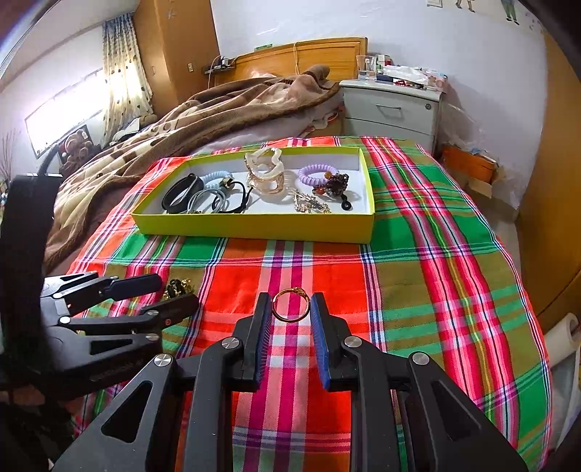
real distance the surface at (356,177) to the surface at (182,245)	0.23 m
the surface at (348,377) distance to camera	0.06 m
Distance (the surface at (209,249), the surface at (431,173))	0.31 m
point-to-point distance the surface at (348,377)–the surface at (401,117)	0.89 m
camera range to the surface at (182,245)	0.22 m
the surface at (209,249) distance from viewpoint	0.21 m
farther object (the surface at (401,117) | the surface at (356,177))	the surface at (401,117)
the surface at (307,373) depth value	0.12 m
